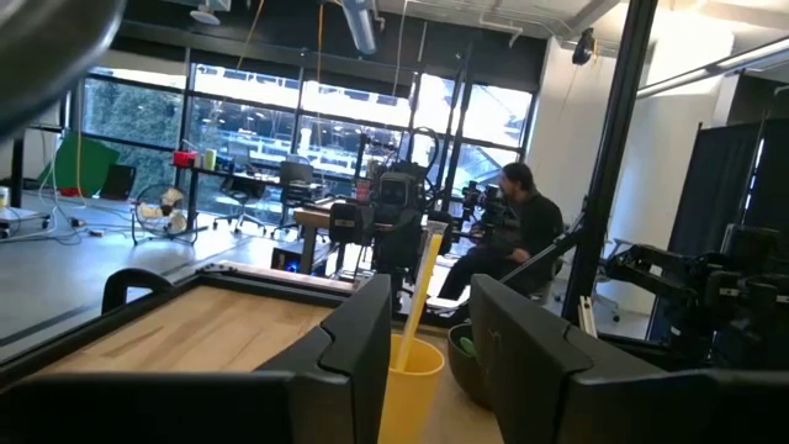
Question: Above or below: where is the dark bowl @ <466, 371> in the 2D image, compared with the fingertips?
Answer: below

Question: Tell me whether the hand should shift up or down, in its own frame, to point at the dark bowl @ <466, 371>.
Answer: down

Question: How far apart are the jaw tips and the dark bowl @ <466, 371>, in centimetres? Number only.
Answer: 42.3

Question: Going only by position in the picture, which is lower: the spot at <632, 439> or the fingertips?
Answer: the spot at <632, 439>

